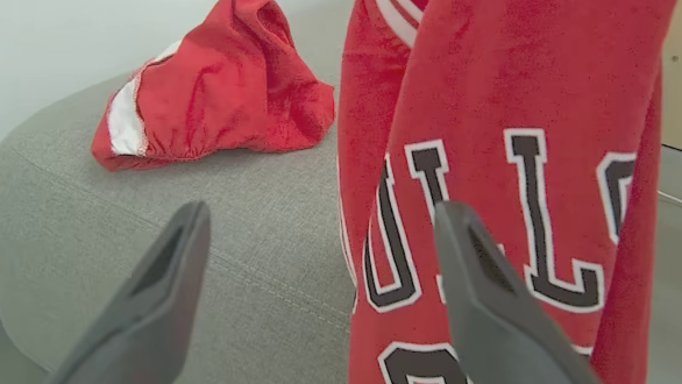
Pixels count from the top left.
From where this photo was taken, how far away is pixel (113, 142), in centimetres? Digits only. 42.6
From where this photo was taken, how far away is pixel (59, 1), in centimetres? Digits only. 64.6
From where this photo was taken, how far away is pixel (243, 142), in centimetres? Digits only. 43.5
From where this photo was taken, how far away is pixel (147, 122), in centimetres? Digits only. 42.3
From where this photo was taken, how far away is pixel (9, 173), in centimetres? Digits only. 47.2
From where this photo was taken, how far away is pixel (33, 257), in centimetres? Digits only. 46.3
